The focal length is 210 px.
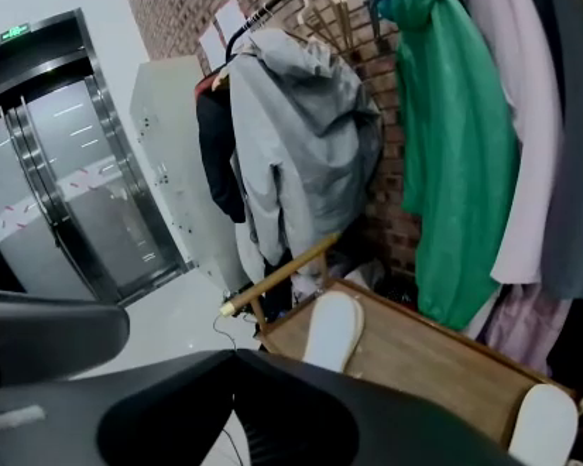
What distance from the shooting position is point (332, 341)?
0.424m

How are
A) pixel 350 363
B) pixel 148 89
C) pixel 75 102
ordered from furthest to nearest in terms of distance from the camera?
pixel 75 102 > pixel 148 89 > pixel 350 363

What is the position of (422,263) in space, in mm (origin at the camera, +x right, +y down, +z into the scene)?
(289, 62, 449)

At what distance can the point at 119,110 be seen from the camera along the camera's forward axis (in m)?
1.404

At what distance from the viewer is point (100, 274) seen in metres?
1.630

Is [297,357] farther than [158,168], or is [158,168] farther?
[158,168]

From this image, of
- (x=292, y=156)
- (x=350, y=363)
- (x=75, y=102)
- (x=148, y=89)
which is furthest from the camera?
(x=75, y=102)

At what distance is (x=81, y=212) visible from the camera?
1421mm

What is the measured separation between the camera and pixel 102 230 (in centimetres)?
158.5

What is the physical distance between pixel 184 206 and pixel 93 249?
1241mm

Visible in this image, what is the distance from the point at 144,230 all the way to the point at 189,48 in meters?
1.700

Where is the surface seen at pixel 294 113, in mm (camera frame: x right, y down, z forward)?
(19, -344, 586)

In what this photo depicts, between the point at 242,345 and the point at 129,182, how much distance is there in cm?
181.4

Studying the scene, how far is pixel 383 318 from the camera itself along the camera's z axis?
18.61 inches

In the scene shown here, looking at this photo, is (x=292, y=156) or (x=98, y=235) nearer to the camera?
(x=292, y=156)

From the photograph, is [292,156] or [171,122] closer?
[292,156]

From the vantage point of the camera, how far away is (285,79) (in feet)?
1.818

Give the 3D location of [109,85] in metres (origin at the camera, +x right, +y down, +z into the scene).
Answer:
(-1.559, -1.416, 1.282)

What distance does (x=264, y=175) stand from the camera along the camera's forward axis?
53.5 centimetres

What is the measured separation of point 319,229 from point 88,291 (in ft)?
7.950

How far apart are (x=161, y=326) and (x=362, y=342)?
1702 mm

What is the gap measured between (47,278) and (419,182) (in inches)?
115.93

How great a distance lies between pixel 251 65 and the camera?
0.507 meters
